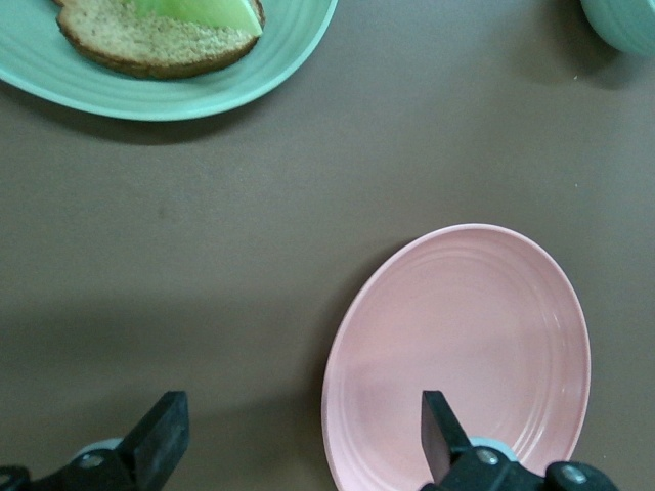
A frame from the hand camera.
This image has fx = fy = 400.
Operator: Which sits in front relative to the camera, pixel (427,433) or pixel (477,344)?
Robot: Pixel (427,433).
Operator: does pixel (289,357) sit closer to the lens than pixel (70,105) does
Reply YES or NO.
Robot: NO.
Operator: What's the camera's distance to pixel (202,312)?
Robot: 20.3 cm.
